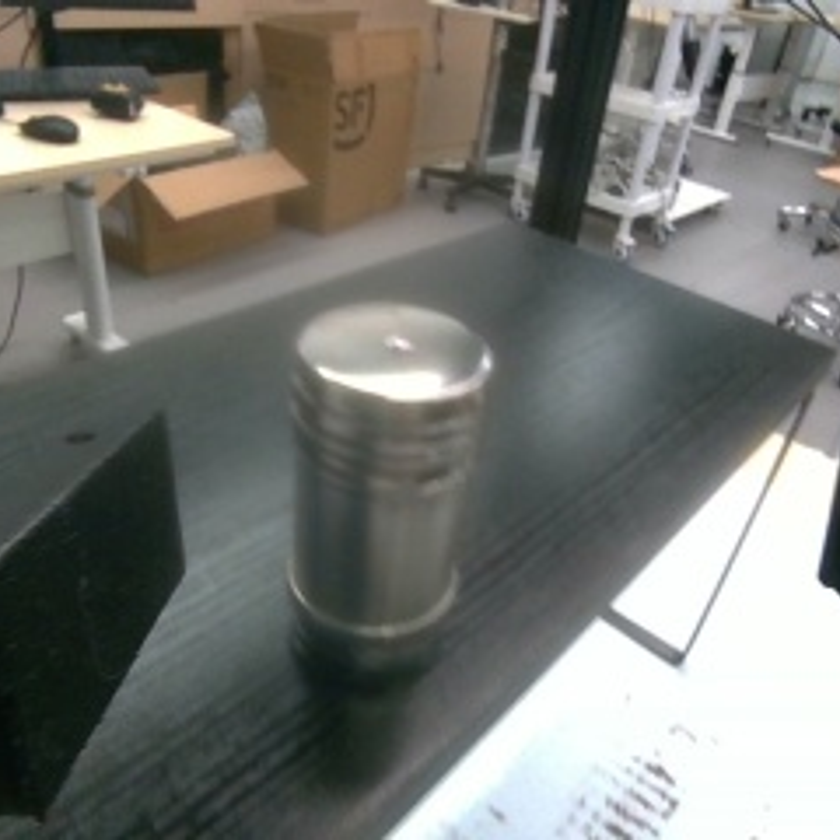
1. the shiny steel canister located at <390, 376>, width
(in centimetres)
4 centimetres.
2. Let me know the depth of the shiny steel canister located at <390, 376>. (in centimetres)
15 centimetres.
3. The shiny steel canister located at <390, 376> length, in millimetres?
86 millimetres.
